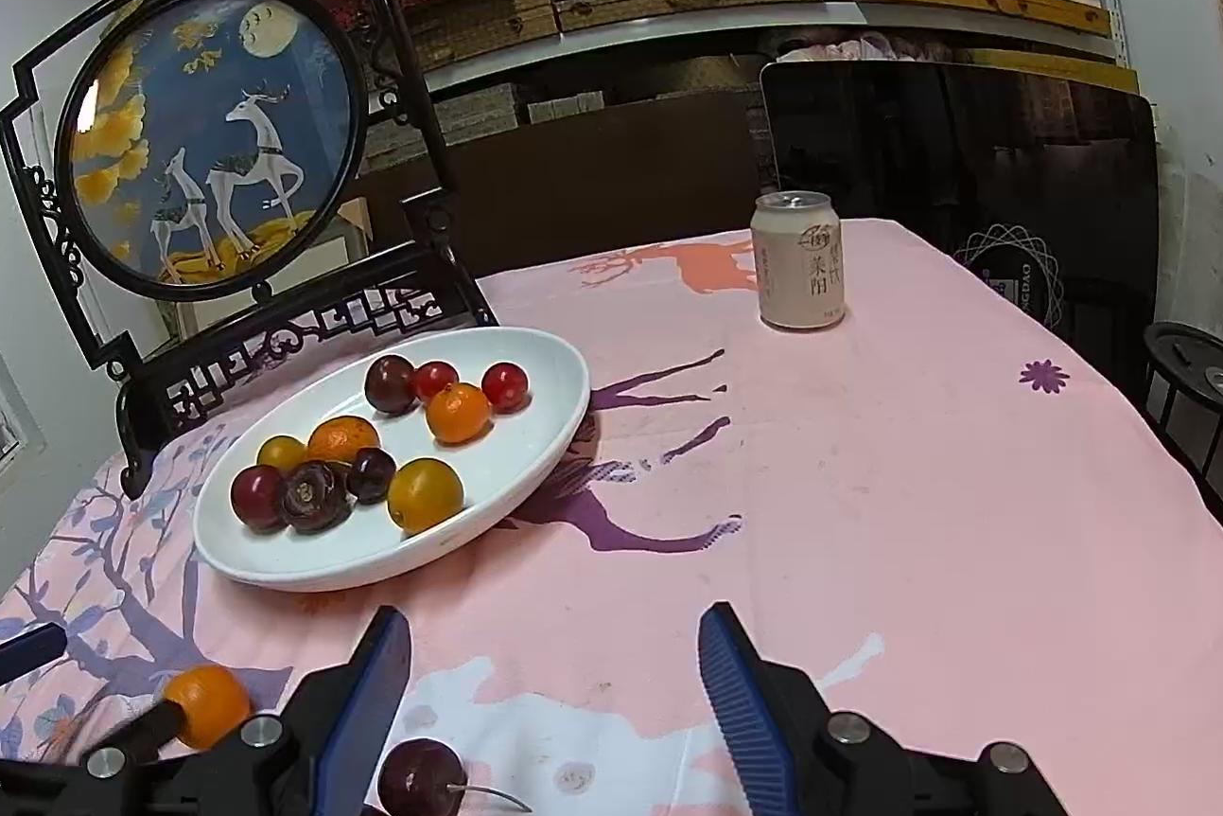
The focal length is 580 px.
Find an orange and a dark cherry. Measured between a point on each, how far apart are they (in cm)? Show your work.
Orange: at (459, 411), depth ≈ 33.4 cm
Dark cherry: at (259, 487), depth ≈ 30.2 cm
Gap across the image ≈ 12.2 cm
Depth gap = 33.4 - 30.2 = 3.2 cm
Distance = √(gap across the image² + depth gap²) = √(12.2² + 3.2²) = 12.6 cm
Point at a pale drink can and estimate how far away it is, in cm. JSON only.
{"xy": [794, 227], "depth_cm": 33.4}
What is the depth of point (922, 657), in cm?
16.6
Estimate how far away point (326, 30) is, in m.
0.369
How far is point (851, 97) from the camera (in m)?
0.791
